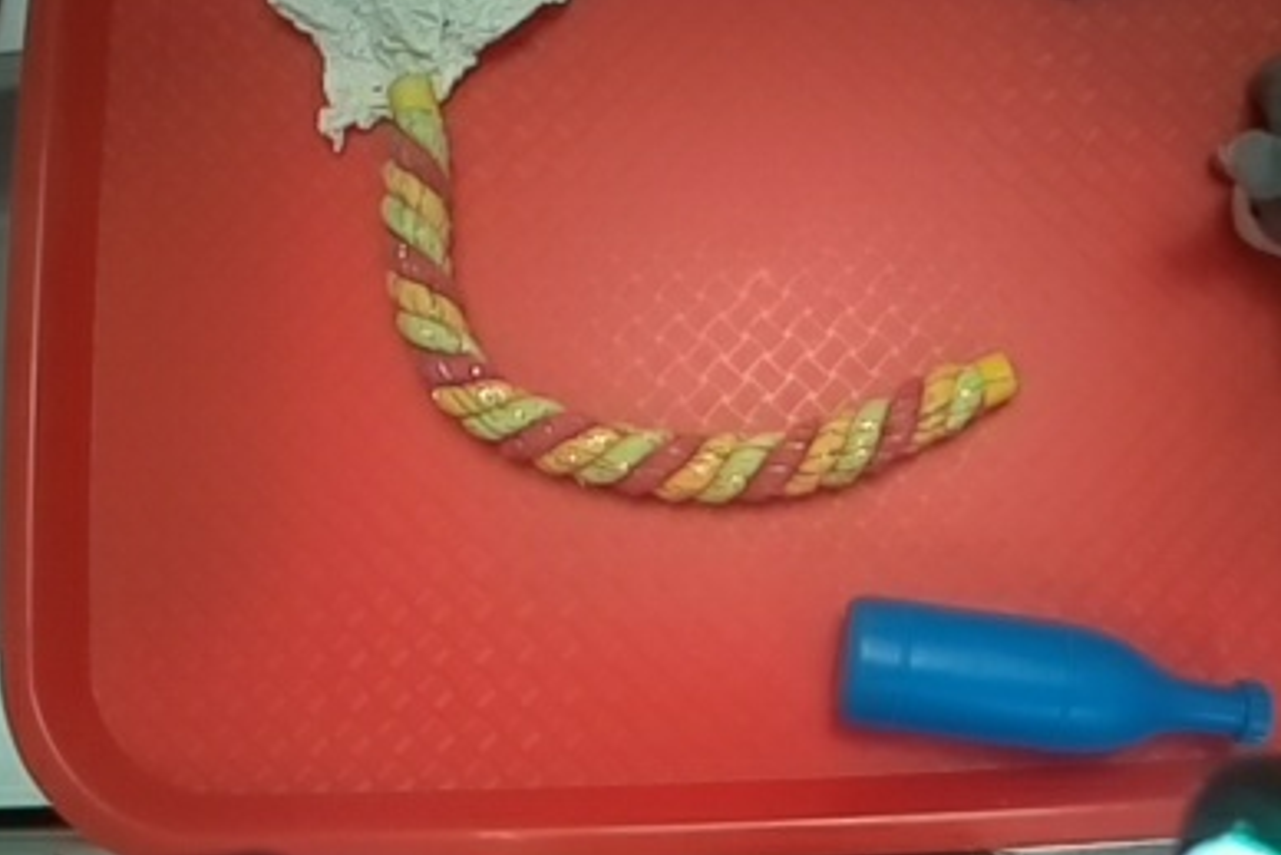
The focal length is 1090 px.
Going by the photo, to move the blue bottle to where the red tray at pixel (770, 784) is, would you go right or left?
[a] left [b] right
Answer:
a
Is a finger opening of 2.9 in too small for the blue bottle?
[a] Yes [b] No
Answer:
b
